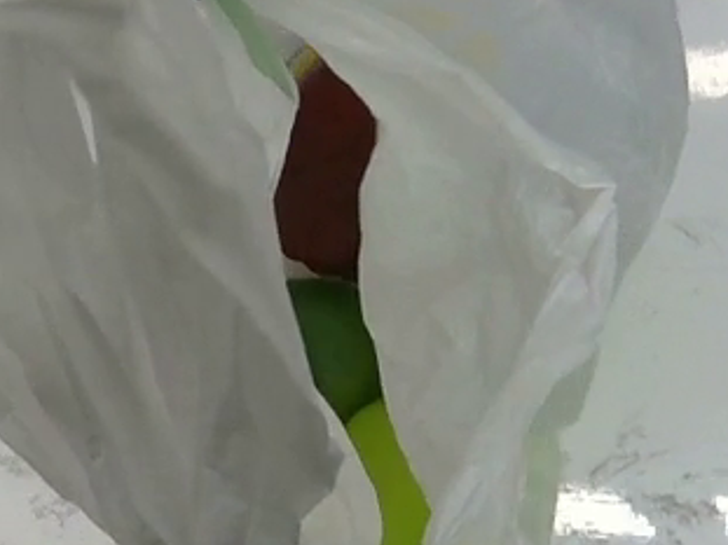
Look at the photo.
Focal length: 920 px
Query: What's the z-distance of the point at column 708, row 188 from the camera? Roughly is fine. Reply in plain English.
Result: The point at column 708, row 188 has a depth from the camera of 15in.
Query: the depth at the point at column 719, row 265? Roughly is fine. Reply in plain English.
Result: The distance between the camera and the point at column 719, row 265 comes out to 15in.
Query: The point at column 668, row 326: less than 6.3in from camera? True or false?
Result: false
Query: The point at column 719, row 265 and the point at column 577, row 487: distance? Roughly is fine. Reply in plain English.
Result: Measured in 3D, the distance from the point at column 719, row 265 to the point at column 577, row 487 is 4in.
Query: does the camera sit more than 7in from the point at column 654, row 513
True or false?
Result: true
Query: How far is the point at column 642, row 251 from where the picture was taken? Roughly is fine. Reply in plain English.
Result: The point at column 642, row 251 is at a depth of 15in.
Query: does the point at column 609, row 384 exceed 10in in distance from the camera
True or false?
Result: true
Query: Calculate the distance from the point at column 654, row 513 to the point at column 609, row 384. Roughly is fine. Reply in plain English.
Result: A string stretched from the point at column 654, row 513 to the point at column 609, row 384 would measure 2in.
